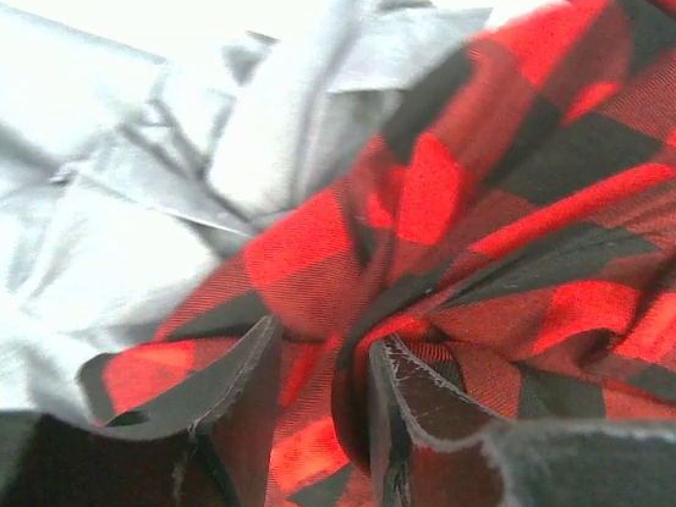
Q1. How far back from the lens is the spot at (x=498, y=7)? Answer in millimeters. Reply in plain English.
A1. Its depth is about 201 mm.

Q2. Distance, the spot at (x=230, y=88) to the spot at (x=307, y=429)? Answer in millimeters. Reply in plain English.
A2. Estimated: 140 mm.

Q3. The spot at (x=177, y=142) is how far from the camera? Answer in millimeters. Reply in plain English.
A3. About 211 mm.

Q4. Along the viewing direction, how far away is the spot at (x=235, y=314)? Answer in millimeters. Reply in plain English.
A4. Roughly 184 mm from the viewpoint.

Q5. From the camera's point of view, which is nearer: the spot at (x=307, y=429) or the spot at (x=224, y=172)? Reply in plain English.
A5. Pretty sure it's the spot at (x=307, y=429).

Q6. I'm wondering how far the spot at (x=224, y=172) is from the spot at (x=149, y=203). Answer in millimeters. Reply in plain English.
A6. approx 34 mm

